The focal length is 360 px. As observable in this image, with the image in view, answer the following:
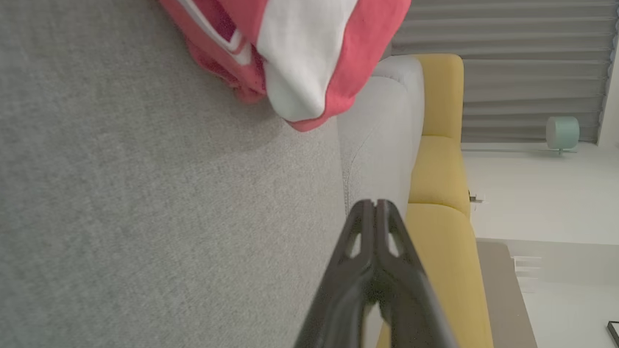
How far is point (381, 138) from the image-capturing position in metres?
0.880

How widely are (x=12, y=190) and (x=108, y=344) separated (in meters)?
0.063

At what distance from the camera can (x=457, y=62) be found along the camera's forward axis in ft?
8.799

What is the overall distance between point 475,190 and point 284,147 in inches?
101.58

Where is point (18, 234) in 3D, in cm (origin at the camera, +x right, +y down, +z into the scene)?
(-8.2, 1.7, 11.4)

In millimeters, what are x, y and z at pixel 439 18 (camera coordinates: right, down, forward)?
(1233, -1488, 3301)

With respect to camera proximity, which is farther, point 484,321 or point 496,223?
point 496,223

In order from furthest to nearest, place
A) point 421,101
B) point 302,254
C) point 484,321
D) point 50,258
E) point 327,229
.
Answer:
point 421,101 > point 484,321 > point 327,229 > point 302,254 > point 50,258

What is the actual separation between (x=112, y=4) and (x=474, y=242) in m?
1.610

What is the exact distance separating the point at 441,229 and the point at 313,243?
134.0 centimetres

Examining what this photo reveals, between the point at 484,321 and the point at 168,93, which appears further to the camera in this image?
the point at 484,321

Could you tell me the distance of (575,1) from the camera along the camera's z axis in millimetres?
2864

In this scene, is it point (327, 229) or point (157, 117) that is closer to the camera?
point (157, 117)

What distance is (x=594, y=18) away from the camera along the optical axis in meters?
2.863

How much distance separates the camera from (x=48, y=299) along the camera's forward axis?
0.398 feet

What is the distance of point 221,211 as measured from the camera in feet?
0.636

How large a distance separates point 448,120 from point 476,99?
3.186 feet

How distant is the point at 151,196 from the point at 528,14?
3.839 meters

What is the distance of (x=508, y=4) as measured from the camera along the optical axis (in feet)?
10.031

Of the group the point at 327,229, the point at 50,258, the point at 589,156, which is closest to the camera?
the point at 50,258

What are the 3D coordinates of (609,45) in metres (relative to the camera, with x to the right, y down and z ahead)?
(2.756, -1.215, 2.897)

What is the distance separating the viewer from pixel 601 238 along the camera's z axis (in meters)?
1.749

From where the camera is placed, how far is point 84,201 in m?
0.131
